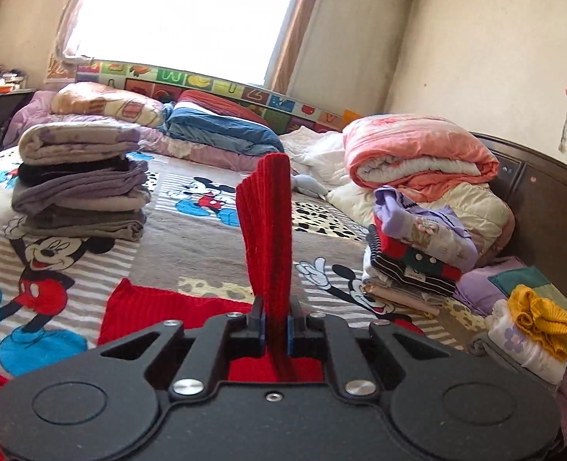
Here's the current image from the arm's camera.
The straight-line distance between the rolled pink quilt at (418, 155) and point (104, 197) is 92.5 centimeters.
The straight-line distance between point (238, 346) and point (76, 51) is 180.7 centimeters.
The straight-line distance between point (517, 293) and point (241, 10) is 195.3 centimeters.
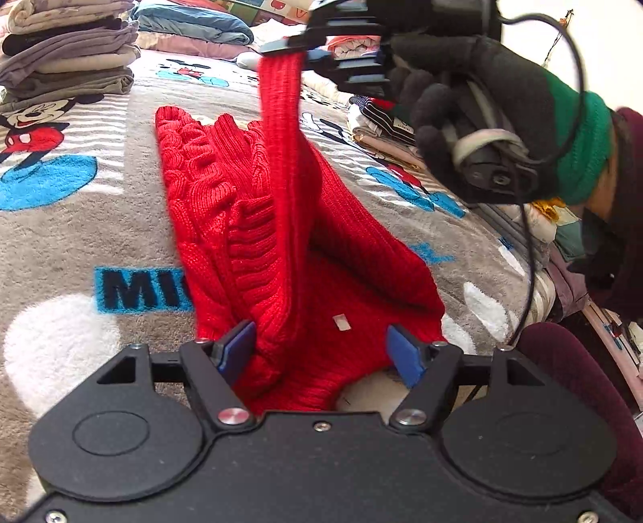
The straight-line distance between the red knit sweater at (249, 225) and point (421, 169) is 54.5 centimeters.
The straight-line distance between point (148, 386) and point (439, 150) is 16.7 centimeters.
The straight-line distance between point (123, 365) and point (462, 155) is 17.8 centimeters.
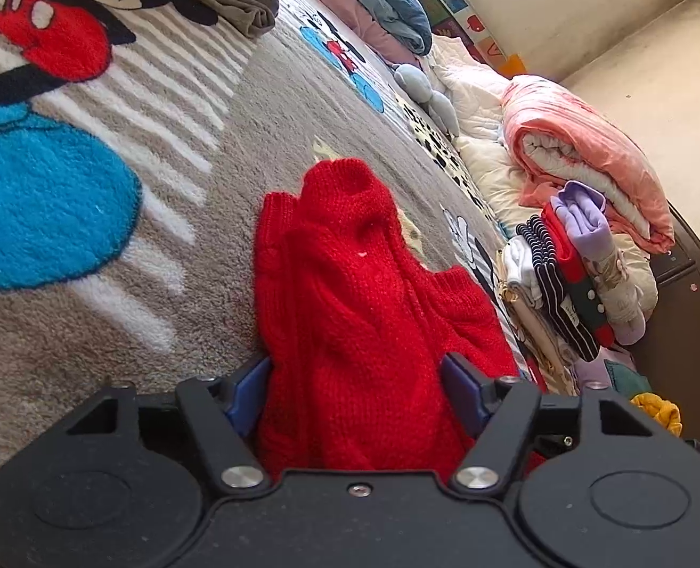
The straight-line distance between the fleece blanket at (91, 326) and the rolled pink quilt at (582, 154) is 101.7 centimeters.
The straight-line distance between point (249, 355) and point (277, 261) is 4.1 centimeters.
The straight-line distance between point (220, 146) and point (566, 330) is 53.0 centimeters.
